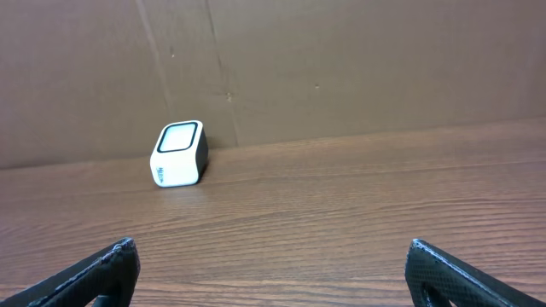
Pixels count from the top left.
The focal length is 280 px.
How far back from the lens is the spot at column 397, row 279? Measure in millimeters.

281

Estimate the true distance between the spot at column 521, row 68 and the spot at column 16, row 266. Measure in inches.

35.7

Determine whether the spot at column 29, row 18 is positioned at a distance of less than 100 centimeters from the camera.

Yes.

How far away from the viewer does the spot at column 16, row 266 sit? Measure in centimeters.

39.2

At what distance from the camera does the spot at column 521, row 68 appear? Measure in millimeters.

519

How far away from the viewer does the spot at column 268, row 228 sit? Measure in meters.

0.383

